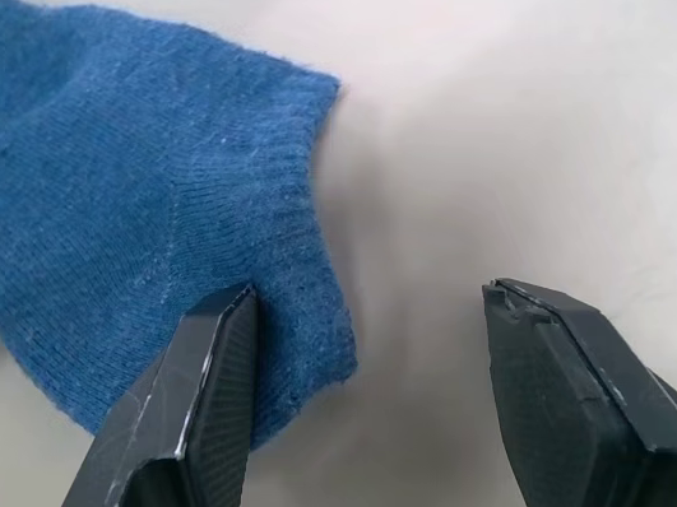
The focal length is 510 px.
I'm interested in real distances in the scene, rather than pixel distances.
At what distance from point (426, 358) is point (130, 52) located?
105mm

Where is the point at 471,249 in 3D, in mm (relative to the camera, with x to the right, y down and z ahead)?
(28, -1, 109)

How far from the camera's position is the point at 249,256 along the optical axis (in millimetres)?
100

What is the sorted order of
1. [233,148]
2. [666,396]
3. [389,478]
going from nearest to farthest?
1. [666,396]
2. [389,478]
3. [233,148]

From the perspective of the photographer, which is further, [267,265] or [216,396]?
[267,265]

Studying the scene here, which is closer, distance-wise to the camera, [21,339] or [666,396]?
[666,396]

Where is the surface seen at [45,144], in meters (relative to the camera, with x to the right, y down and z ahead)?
(-0.069, -0.026, 0.115)

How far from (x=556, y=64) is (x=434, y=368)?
8.9cm

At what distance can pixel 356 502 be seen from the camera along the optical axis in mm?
86

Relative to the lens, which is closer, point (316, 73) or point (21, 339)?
point (21, 339)

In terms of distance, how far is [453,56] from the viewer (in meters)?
0.133

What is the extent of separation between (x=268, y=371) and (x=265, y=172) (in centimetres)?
4.1

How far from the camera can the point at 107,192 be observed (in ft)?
0.359

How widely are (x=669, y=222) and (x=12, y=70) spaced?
165mm

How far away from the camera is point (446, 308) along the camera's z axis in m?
0.102

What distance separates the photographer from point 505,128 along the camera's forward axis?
0.124 meters

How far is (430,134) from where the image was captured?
0.122 meters

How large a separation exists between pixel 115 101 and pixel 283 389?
0.080 metres

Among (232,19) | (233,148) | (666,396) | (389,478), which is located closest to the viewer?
(666,396)

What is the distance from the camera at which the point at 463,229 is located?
11.1 cm

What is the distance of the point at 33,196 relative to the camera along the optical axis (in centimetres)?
11.0

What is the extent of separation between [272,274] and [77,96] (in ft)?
0.229

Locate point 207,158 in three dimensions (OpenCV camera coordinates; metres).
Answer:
(-0.029, -0.021, 0.110)
